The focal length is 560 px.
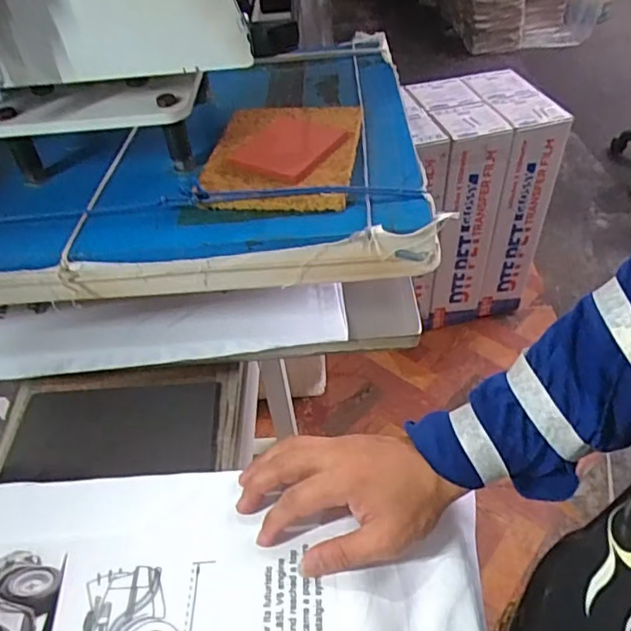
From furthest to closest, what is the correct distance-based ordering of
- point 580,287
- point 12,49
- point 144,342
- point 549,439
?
point 580,287 → point 144,342 → point 12,49 → point 549,439

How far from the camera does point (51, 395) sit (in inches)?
26.05

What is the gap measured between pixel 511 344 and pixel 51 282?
1.58 meters

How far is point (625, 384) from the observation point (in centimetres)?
35.5

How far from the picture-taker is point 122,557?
0.42 m

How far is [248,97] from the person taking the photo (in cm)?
65.4

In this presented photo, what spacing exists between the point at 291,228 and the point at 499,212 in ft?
4.00

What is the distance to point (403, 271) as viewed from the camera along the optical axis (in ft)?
1.65

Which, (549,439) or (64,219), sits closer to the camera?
(549,439)

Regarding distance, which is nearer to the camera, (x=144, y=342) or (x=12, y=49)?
(x=12, y=49)

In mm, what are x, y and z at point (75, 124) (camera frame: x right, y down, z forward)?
(-219, -175, 515)

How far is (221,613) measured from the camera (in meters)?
0.39

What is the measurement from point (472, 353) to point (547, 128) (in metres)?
0.69

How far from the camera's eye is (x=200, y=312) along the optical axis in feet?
1.99

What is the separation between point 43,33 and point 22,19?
1.8 cm

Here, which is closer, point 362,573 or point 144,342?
point 362,573

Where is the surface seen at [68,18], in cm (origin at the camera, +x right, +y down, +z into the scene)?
(-20.2, -24.4, 46.1)

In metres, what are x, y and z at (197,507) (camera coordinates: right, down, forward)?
(-0.093, 0.151, 0.443)

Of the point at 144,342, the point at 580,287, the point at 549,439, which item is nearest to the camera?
the point at 549,439

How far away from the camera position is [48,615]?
396 mm

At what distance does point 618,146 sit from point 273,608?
9.047ft

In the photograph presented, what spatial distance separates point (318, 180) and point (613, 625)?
0.39m

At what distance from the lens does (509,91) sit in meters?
1.53
